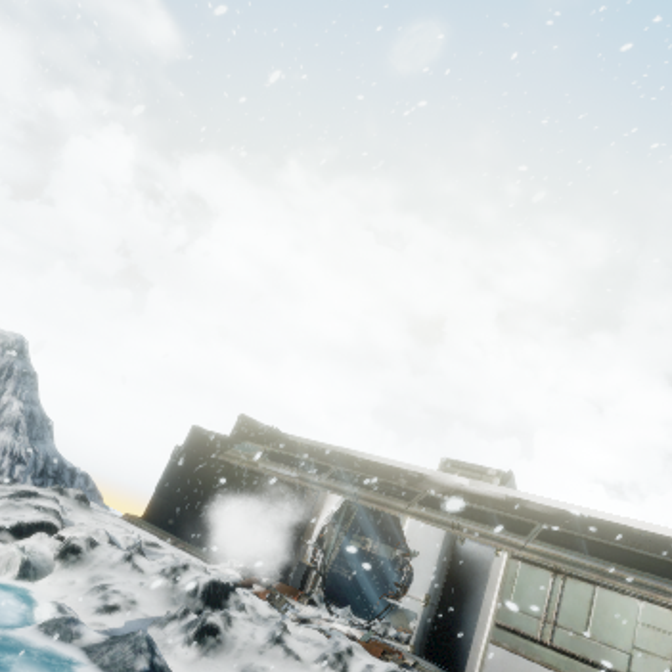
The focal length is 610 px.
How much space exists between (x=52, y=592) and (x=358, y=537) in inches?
611

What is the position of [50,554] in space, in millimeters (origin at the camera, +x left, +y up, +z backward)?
(6353, -4935, -15394)

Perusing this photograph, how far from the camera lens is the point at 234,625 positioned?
1268 centimetres

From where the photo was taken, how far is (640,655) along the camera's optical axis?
1129cm

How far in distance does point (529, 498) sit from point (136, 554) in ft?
33.8

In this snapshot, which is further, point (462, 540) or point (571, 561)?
point (462, 540)

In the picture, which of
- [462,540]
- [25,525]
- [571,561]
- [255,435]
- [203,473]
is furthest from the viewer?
[255,435]

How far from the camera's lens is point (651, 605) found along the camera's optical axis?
11.5 metres

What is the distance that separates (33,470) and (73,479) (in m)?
2.22

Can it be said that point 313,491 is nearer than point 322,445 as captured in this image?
Yes

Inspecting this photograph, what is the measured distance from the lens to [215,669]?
11.6m

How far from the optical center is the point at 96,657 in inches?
423

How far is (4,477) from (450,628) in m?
15.7

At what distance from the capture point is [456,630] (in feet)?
46.1

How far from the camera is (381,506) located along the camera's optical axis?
17.2 m

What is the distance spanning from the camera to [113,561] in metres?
15.4

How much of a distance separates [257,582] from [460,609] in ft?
19.1

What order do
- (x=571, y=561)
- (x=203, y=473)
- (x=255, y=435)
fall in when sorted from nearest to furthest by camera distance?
1. (x=571, y=561)
2. (x=203, y=473)
3. (x=255, y=435)

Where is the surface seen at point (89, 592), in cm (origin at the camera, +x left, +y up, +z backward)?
(497, -528, -1393)

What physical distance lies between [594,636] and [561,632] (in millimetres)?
669

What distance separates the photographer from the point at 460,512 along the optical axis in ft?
70.0

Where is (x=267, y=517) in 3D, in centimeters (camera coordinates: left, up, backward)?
(190, -545, -1941)

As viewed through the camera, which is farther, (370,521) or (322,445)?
(370,521)
